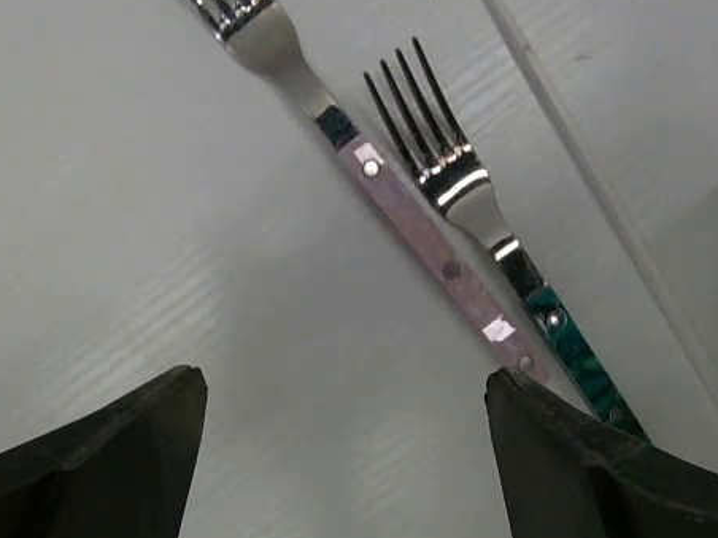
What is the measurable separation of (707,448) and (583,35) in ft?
0.56

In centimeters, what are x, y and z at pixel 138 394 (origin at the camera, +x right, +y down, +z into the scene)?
(-4.2, 2.4, 11.9)

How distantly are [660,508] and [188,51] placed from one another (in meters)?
0.20

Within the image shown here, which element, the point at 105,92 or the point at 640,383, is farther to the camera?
the point at 640,383

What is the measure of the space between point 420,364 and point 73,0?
17.4cm

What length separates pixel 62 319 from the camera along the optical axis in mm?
221

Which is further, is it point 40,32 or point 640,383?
point 640,383

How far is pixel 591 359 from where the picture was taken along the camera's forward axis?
230 mm

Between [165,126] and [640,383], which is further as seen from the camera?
[640,383]

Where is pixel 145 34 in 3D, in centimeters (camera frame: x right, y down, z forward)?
(-7.2, -8.0, 21.6)

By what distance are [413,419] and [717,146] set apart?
0.15 meters

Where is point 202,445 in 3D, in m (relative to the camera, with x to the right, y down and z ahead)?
(-0.058, 0.066, 0.228)

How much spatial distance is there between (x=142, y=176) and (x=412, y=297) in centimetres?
10.5

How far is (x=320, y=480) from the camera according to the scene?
0.23 metres

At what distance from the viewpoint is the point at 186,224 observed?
221 millimetres

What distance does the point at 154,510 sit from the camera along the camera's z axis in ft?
0.38

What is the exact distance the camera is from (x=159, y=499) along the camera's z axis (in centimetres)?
11.8

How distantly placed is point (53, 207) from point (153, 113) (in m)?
0.05

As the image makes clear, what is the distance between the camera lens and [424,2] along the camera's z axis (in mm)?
222

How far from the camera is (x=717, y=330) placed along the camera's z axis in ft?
0.79

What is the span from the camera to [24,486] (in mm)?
76
